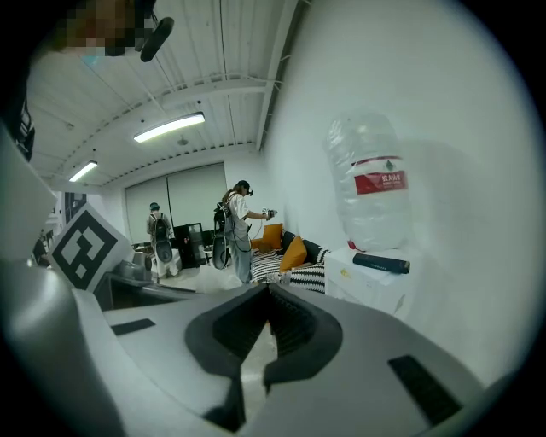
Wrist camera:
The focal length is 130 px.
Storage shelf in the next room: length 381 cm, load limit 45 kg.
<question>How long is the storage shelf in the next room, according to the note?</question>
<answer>381 cm</answer>
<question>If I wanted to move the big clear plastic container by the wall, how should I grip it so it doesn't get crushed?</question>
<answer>Gently, with both hands</answer>
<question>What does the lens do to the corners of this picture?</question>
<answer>The corners are darkened to black by the wide, fisheye-style view.</answer>
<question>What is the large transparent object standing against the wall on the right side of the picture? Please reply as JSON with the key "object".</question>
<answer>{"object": "large plastic water bottle"}</answer>
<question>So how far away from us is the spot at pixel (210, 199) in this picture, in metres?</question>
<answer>3.10</answer>
